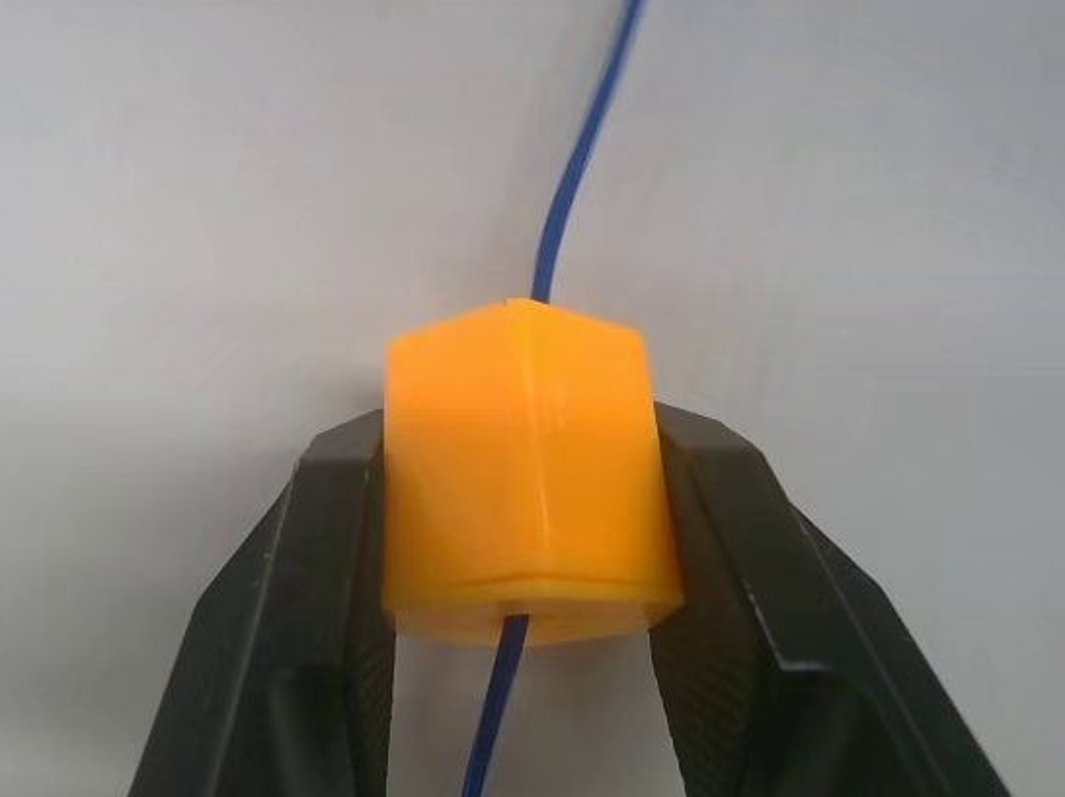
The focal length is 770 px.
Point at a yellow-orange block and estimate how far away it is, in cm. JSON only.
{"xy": [531, 474], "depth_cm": 7.2}
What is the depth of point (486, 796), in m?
0.092
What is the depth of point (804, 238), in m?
0.119
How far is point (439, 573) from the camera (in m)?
0.072
